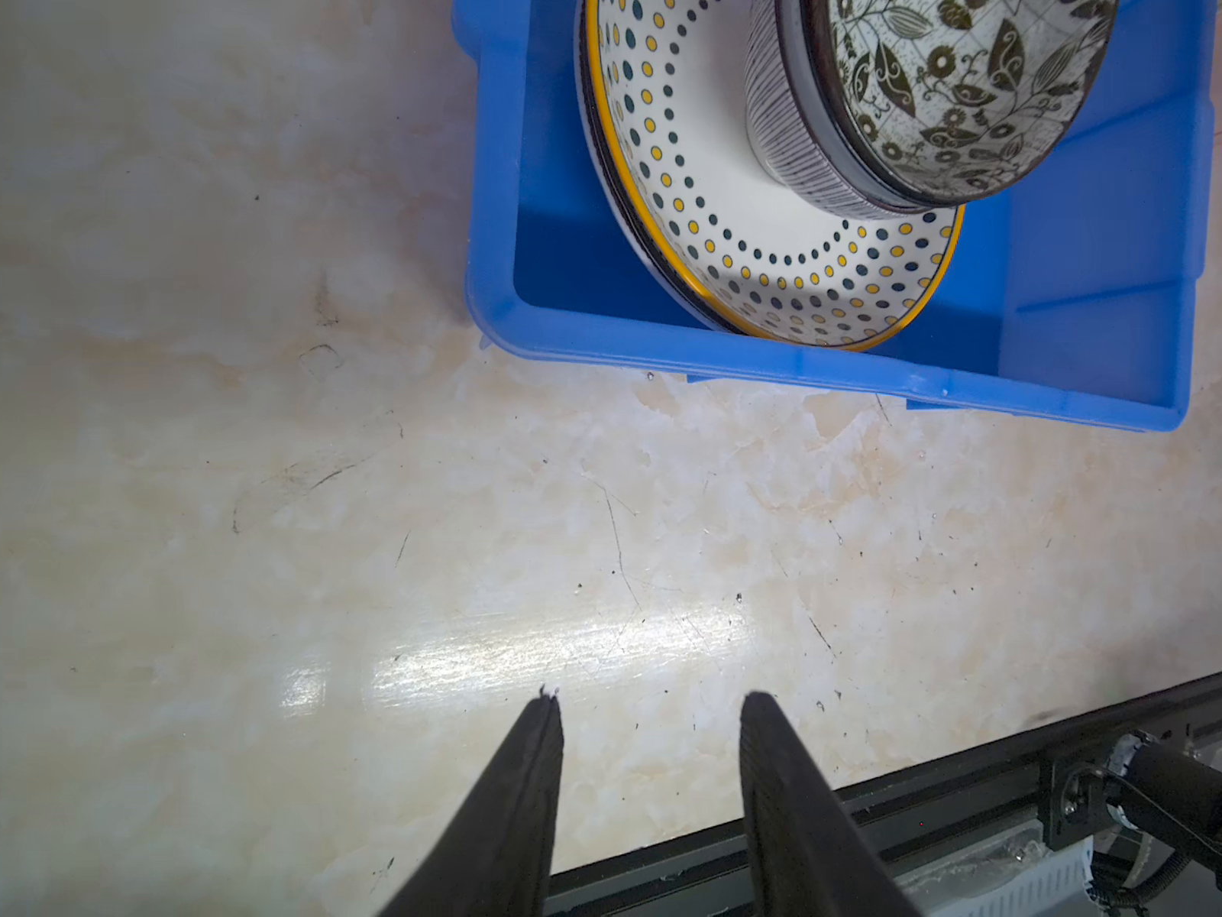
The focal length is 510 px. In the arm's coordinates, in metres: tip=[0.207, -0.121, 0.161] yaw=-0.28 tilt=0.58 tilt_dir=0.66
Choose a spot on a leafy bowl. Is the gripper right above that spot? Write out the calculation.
Leafy bowl: at (959, 86)
Going straight down, the gripper lands at: (516, 556)
Gap right in the picture: about 0.165 m
Gap up in the picture: about 0.185 m
Picture right, in the arm's axes = (cos(yaw), sin(yaw)) = (cos(-0.28), sin(-0.28)) = (0.961, -0.276)
Picture up, in the arm's axes = (-sin(yaw), cos(yaw)) = (0.276, 0.961)
Move = gap right * picture right + gap up * picture up = 0.165 * (0.961, -0.276) + 0.185 * (0.276, 0.961) = (0.210, 0.132) m
Target = tip + move = (0.207, -0.121) + (0.210, 0.132) = (0.417, 0.011) m
Distance to move = sqrt(0.210^2 + 0.132^2) = 0.248 m
Lined up (within 0.02 m)? 0.248 >= 0.02, so no
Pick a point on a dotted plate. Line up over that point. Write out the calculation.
Dotted plate: at (697, 222)
Going straight down, the gripper lands at: (516, 556)
Gap right in the picture: about 0.072 m
Gap up in the picture: about 0.138 m
Picture right, in the arm's axes = (cos(yaw), sin(yaw)) = (cos(-0.28), sin(-0.28)) = (0.961, -0.276)
Picture up, in the arm's axes = (-sin(yaw), cos(yaw)) = (0.276, 0.961)
Move = gap right * picture right + gap up * picture up = 0.072 * (0.961, -0.276) + 0.138 * (0.276, 0.961) = (0.107, 0.113) m
Target = tip + move = (0.207, -0.121) + (0.107, 0.113) = (0.314, -0.008) m
Distance to move = sqrt(0.107^2 + 0.113^2) = 0.156 m
Lined up to begin with (within 0.02 m)? 0.156 >= 0.02, so no
